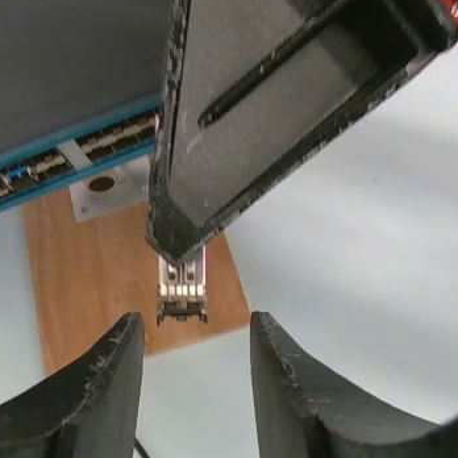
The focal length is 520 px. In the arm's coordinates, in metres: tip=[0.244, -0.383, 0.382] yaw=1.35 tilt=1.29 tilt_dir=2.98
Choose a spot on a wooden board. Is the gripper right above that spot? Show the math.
Wooden board: at (94, 269)
Going straight down, the gripper lands at: (271, 434)
Gap right in the picture ~ -0.183 m
Gap up in the picture ~ 0.174 m
Picture right, in the arm's axes = (cos(yaw), sin(yaw)) = (cos(1.35), sin(1.35)) = (0.219, 0.976)
Picture up, in the arm's axes = (-sin(yaw), cos(yaw)) = (-0.976, 0.219)
Move = gap right * picture right + gap up * picture up = -0.183 * (0.219, 0.976) + 0.174 * (-0.976, 0.219) = (-0.210, -0.141) m
Goal = tip + move = (0.244, -0.383) + (-0.210, -0.141) = (0.034, -0.524) m
Length of the move = sqrt((-0.210)**2 + (-0.141)**2) = 0.253 m
Lined up (within 0.02 m)? 0.253 >= 0.02, so no
